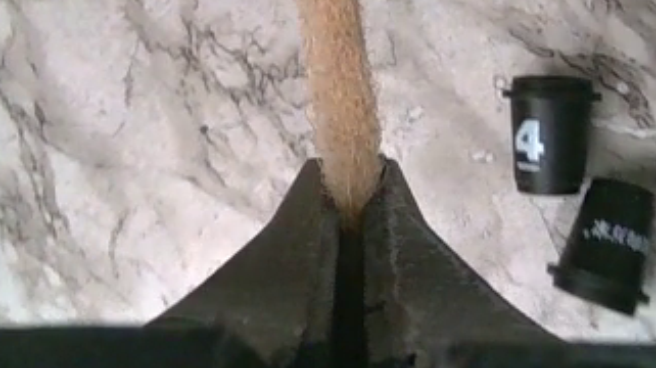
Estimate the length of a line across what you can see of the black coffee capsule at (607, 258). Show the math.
Real size ≈ 4.3 cm
Edges: (591, 301), (634, 187)
Size in pixels = sqrt((634 - 591)^2 + (301 - 187)^2) = 122 px
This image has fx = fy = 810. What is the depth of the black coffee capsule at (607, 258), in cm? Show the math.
Depth = focal length * real size / size in pixels = 810 * 4.3 / 122 = 28.5 cm
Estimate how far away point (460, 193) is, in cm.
32.5
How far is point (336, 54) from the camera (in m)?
0.113
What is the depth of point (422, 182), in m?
0.332
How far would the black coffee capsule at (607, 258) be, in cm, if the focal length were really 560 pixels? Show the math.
Depth = focal length * real size / size in pixels = 560 * 4.3 / 122 = 19.7 cm
